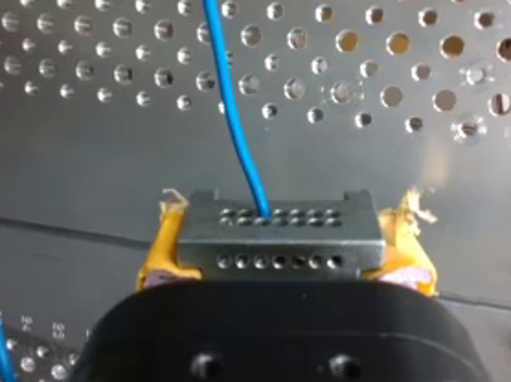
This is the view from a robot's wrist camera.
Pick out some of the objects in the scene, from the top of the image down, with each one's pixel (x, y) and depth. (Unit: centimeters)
black screw: [342, 366], 7.5 cm
black screw: [204, 366], 7.5 cm

